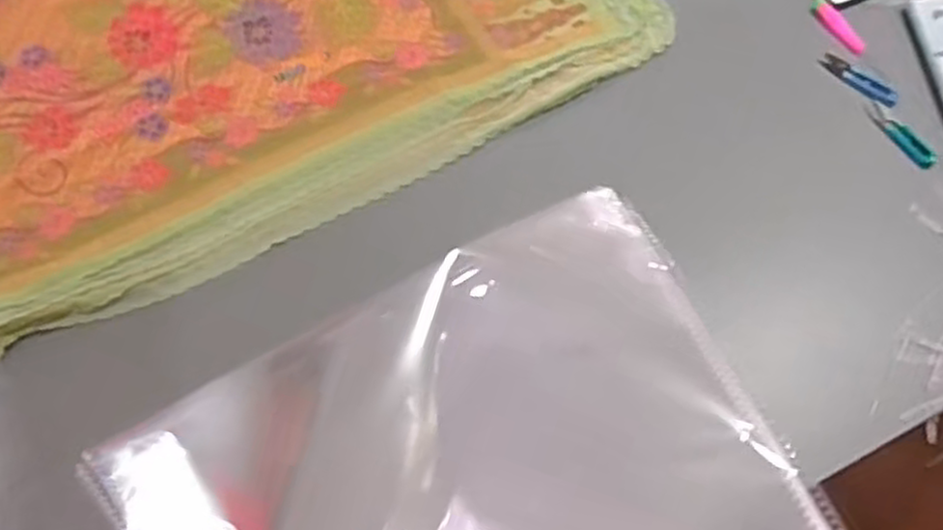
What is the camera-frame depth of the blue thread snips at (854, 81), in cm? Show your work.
Edges: (821, 58), (897, 104)
Physical size across the line of sight ≈ 10.6 cm
Apparent size = √((897 − 821)² + (104 − 58)²) = 89 px
Focal length ≈ 750 px
Depth = focal length × physical size ÷ apparent size = 750 × 10.6 ÷ 89 = 89.3 cm
